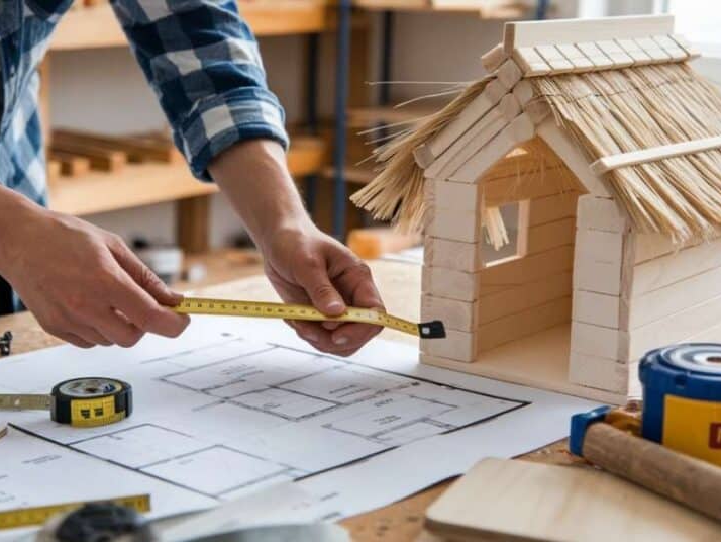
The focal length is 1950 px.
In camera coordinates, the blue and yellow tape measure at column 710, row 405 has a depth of 1.40 m.
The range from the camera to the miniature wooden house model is 1.60 m.
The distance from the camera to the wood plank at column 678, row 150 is 1.66 m.
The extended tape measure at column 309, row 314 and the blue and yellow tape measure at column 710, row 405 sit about 0.39 m from each other.
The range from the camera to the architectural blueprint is 1.55 m.
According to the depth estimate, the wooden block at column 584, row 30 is 1.69 m from the camera.
